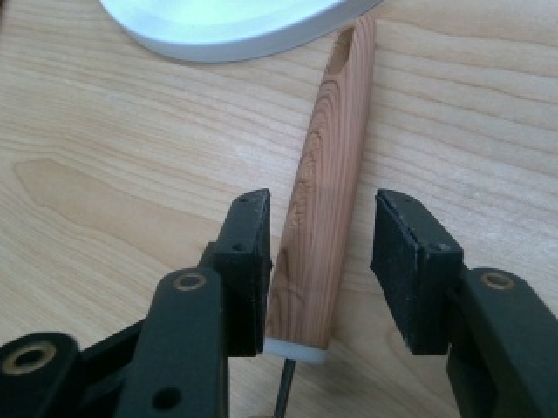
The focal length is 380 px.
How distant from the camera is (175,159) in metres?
0.170

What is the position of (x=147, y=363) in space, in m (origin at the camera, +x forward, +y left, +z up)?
(0.052, 0.018, -0.021)

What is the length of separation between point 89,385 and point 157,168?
0.121 m

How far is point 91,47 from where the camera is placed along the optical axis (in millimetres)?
211

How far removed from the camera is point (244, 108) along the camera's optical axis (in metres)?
0.163

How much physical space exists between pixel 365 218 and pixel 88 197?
0.130 meters

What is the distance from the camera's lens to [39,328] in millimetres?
173

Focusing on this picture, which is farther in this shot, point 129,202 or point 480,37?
point 129,202

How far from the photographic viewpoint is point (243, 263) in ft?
0.239

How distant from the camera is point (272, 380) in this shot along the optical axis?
130 millimetres

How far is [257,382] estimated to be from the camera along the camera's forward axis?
132 mm

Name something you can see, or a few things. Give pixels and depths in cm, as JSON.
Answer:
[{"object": "handle", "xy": [325, 209], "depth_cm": 11.9}]

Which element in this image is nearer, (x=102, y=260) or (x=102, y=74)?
(x=102, y=260)

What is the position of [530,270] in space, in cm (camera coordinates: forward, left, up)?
(10.9, -7.6, -1.9)

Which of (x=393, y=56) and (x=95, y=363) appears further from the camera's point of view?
(x=393, y=56)

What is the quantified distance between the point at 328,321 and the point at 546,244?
7.0 centimetres

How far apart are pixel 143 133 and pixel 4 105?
107mm

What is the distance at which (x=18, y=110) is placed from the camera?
0.720 feet
